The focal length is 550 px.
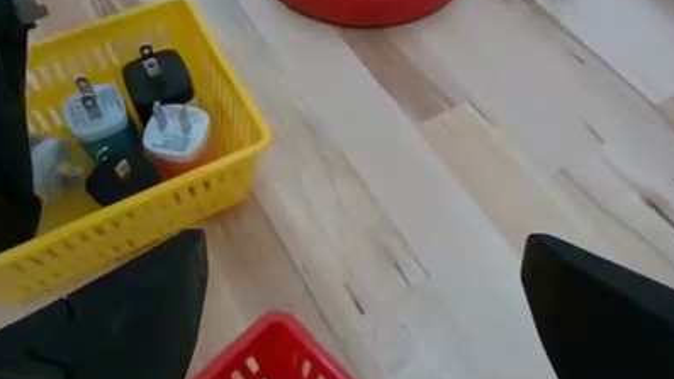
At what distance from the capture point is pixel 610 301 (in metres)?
0.083

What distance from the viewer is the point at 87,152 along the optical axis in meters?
0.273

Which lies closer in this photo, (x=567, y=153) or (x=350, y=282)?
(x=350, y=282)

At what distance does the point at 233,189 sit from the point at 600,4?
0.913ft

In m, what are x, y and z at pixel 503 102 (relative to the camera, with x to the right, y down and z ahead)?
(0.097, -0.051, 0.325)

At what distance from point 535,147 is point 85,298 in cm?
27.8

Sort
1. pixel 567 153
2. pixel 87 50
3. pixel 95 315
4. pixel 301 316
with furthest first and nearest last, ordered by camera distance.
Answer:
pixel 567 153
pixel 87 50
pixel 301 316
pixel 95 315

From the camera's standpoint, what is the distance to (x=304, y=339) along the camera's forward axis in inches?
7.68

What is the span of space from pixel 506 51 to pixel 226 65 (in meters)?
0.183

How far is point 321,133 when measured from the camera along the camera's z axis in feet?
1.022

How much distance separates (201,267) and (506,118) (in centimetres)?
25.5

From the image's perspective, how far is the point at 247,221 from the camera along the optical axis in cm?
28.2

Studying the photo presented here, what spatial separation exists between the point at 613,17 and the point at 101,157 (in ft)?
1.075

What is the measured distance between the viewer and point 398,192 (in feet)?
0.962

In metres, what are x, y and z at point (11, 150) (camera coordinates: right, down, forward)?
(-0.129, -0.015, 0.212)

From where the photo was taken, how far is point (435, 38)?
13.81 inches

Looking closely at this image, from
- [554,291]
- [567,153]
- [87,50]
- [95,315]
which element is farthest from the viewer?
[567,153]

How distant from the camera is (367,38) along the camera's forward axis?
0.350 meters

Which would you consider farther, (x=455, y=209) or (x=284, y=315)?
(x=455, y=209)

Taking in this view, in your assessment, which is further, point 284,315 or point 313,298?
point 313,298

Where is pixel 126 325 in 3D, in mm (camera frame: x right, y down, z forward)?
(-27, 17, 71)

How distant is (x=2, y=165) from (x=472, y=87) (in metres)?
0.249

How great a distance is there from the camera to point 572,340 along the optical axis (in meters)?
0.093
